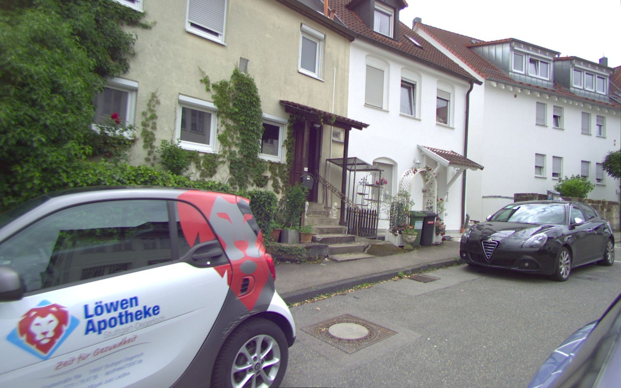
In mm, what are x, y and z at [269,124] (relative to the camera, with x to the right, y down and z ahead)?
(-1085, -1874, 9559)

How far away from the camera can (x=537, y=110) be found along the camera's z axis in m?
17.1

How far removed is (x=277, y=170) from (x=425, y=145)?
5679 millimetres

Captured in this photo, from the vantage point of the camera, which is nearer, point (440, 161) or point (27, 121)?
point (27, 121)

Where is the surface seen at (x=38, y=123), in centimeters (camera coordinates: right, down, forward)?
(-327, -78, 391)

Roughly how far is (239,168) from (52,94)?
155 inches

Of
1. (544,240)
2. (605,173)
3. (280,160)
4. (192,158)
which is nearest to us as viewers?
(544,240)

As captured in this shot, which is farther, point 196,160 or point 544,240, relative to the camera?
point 196,160

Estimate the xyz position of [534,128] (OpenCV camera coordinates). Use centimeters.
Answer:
(1217, -319, 1710)

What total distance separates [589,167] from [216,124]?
21466 millimetres

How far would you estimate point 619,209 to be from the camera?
1498cm

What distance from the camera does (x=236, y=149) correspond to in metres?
7.40

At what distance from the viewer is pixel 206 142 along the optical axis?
7.46 meters

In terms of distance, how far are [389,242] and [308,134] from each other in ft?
10.6

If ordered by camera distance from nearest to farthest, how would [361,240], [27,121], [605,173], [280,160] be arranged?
[27,121]
[361,240]
[280,160]
[605,173]

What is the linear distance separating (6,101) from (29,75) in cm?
44

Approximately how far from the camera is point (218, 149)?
7.20 metres

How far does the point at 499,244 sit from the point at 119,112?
23.1ft

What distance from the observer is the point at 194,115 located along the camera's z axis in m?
9.85

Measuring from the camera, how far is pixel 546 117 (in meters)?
17.5

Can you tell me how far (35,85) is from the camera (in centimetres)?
387

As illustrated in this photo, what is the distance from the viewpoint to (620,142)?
19.2 m

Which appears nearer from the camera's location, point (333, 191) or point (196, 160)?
point (196, 160)
